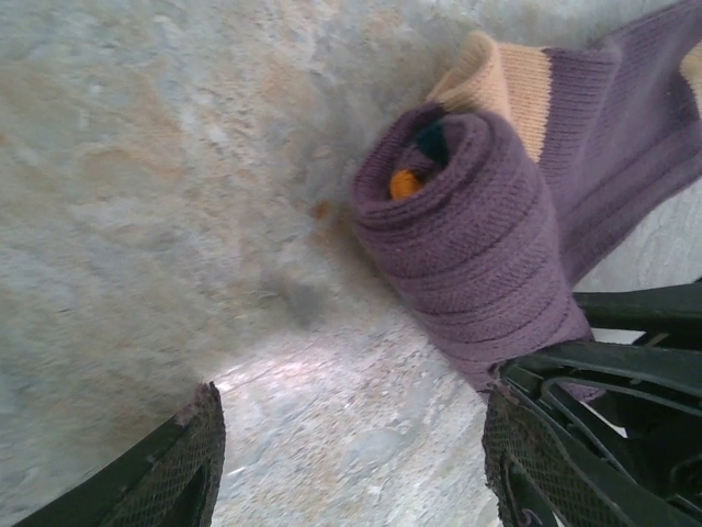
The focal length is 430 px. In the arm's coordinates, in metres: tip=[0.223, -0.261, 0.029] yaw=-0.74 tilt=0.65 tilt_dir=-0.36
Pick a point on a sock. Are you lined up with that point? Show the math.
Sock: pixel (566, 142)
Where the gripper would land if lowered straight down: (304, 372)
Error right in the image ≈ 0.081 m
Error up in the image ≈ 0.059 m
Image right, in the arm's axes = (cos(yaw), sin(yaw)) = (cos(-0.74), sin(-0.74)) = (0.738, -0.674)
Image up, in the arm's axes = (-sin(yaw), cos(yaw)) = (0.674, 0.738)
Move = error right × image right + error up × image up = 0.081 × (0.738, -0.674) + 0.059 × (0.674, 0.738) = (0.100, -0.011) m
Target = tip + move = (0.223, -0.261) + (0.100, -0.011) = (0.323, -0.272) m
Distance to move = √(0.100² + (-0.011)²) = 0.101 m
Lined up (within 0.02 m)? 0.101 ≥ 0.02, so no
